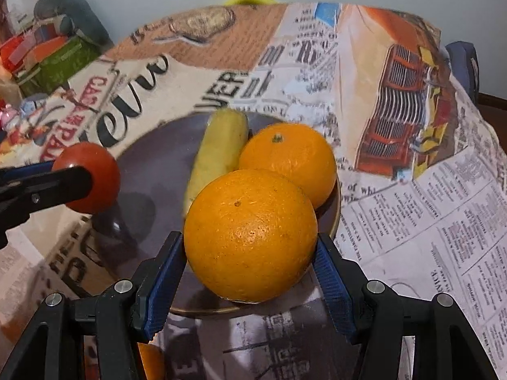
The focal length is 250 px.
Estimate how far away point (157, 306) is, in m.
0.072
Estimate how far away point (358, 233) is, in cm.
15.7
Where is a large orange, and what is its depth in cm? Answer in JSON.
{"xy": [251, 226], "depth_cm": 9.3}
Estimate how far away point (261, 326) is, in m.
0.130
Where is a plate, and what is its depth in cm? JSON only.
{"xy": [156, 166], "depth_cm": 22.0}
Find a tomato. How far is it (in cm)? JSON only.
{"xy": [88, 155], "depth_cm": 13.1}
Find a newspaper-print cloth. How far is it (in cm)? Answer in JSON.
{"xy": [438, 212], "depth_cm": 15.1}
